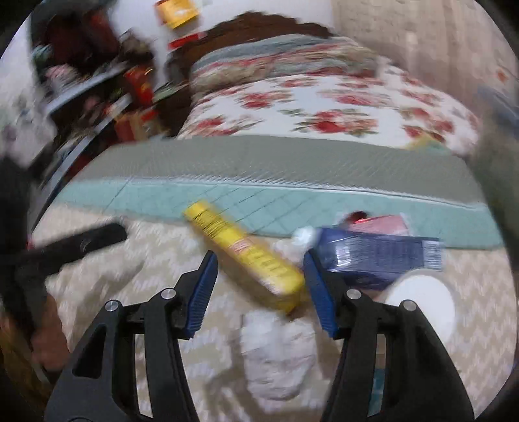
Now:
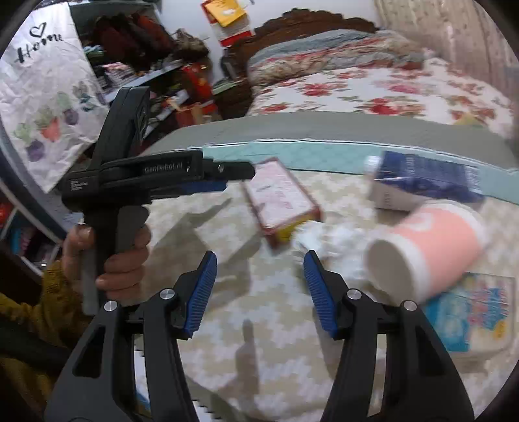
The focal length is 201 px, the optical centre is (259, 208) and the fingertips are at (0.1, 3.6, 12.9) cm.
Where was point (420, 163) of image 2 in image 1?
[366, 247]
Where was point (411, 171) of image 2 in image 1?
[354, 261]
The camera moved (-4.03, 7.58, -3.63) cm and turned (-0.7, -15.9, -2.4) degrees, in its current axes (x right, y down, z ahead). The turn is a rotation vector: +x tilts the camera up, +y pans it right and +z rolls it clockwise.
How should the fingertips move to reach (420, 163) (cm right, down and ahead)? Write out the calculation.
Same point in image 1: (366, 247)
Lens distortion: too large to triangulate
Estimated depth ≈ 14.1 cm
Right of the camera ≈ 15.3 cm
Down from the camera ≈ -4.3 cm
Offset = (right, down, depth) − fingertips = (15.3, -4.3, 14.1) − (0.1, 3.6, 12.9) = (15.2, -7.9, 1.2) cm
Between the fingers? no
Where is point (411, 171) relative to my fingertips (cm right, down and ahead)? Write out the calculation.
Same point in image 1: (354, 261)
Lens distortion: too large to triangulate
Estimated depth ≈ 14.2 cm
Right of the camera ≈ 13.9 cm
Down from the camera ≈ -3.4 cm
Offset = (right, down, depth) − fingertips = (13.9, -3.4, 14.2) − (0.1, 3.6, 12.9) = (13.8, -7.0, 1.3) cm
Between the fingers? no
